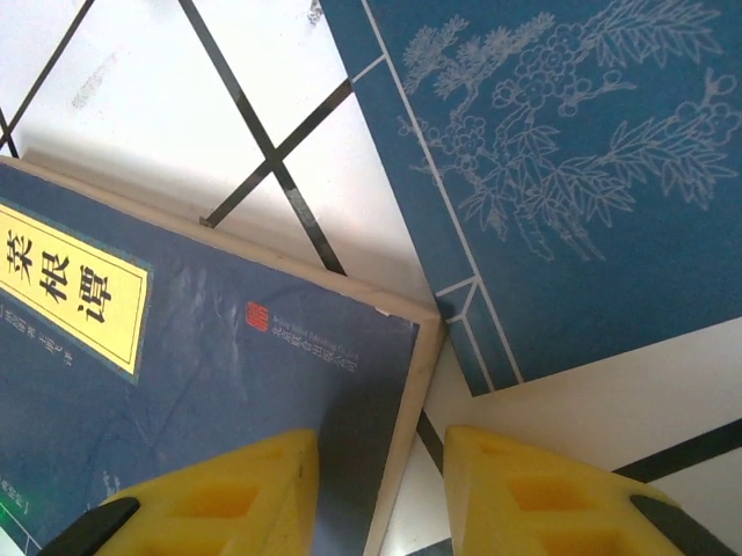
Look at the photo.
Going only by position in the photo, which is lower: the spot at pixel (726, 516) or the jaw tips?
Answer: The spot at pixel (726, 516)
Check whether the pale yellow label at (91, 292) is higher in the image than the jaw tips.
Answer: Yes
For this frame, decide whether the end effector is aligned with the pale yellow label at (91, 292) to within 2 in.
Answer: No
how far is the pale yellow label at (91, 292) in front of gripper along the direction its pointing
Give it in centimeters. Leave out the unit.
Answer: 5.2
